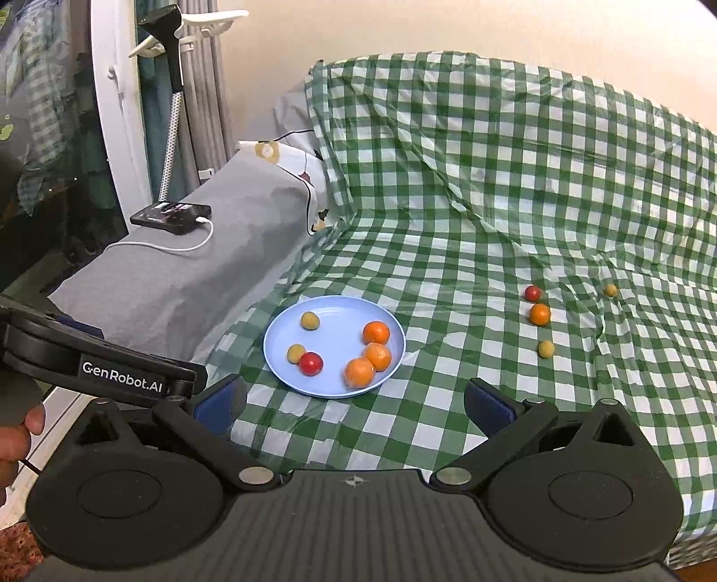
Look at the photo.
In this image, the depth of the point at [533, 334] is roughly forty-nine centimetres.
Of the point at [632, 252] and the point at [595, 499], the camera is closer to the point at [595, 499].
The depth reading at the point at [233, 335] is forty-five centimetres.
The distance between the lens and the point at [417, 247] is seventy centimetres.
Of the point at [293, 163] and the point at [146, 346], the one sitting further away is the point at [293, 163].
